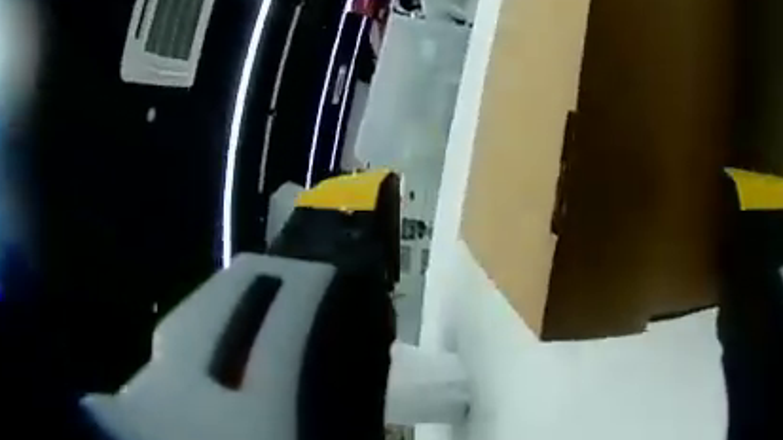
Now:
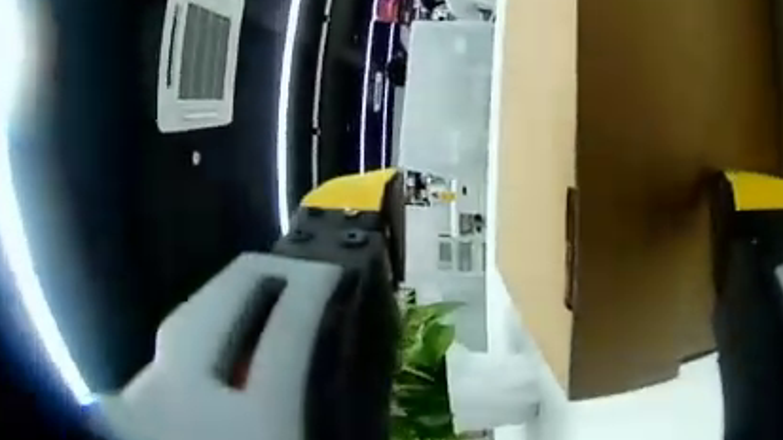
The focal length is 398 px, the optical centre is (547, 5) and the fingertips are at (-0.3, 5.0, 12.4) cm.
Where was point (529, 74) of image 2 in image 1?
[524, 72]
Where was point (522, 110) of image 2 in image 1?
[508, 107]
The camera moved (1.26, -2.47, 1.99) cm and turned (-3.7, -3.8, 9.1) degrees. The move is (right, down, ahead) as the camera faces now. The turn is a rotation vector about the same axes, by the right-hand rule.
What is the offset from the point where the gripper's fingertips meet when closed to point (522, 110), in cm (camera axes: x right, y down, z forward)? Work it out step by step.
In image 1: (508, 107)
Lens distortion: small
With the camera's turn undone = (508, 107) rotated by (3.7, 3.8, -9.1) degrees = (549, 83)
Disparity in x = 549 - 522 = 27 px
Pixels from centre = 549 - 547 = 2 px
Depth = (focal length × move right - pixels from centre × move ahead) / disparity = (398 × 1.26 - 2 × 1.99) / 27 = (501.48 - 3.98) / 27 = 497.5 / 27 = 18.4 cm
Right of the camera ≈ -1.2 cm
Down from the camera ≈ 5.0 cm
Offset = (right, down, depth) - fingertips = (-1.2, 5.0, 18.4) - (-0.3, 5.0, 12.4) = (-0.9, 0.0, 6.0) cm
Between the fingers? no
